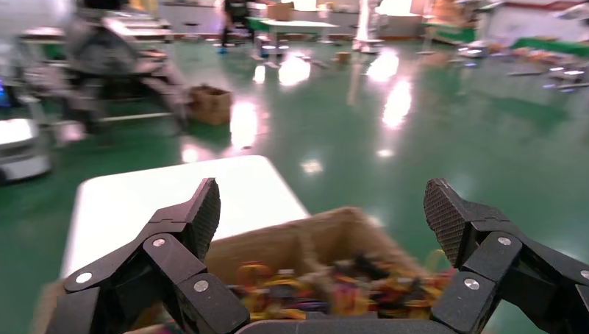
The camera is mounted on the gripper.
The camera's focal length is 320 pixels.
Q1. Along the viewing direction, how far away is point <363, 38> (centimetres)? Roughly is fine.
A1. 739

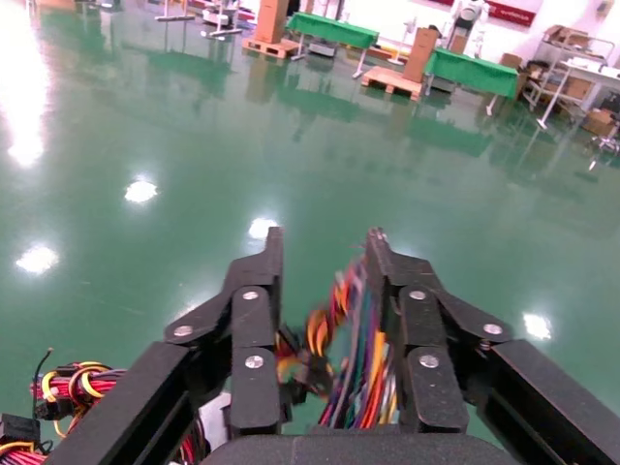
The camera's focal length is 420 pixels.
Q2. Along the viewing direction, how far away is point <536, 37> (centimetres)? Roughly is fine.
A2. 770

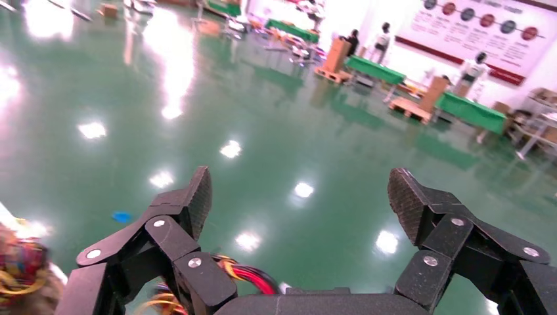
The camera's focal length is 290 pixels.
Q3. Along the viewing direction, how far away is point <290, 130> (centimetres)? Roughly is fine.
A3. 346

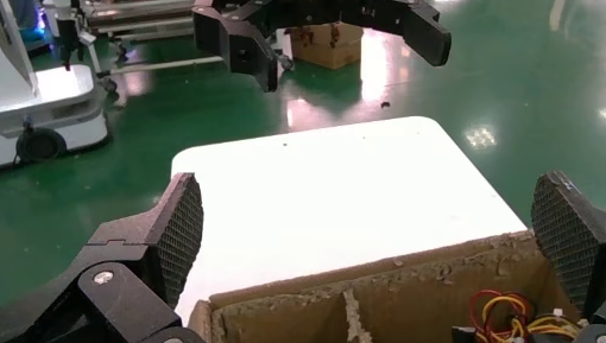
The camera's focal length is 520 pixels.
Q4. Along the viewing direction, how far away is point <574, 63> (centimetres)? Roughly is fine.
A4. 311

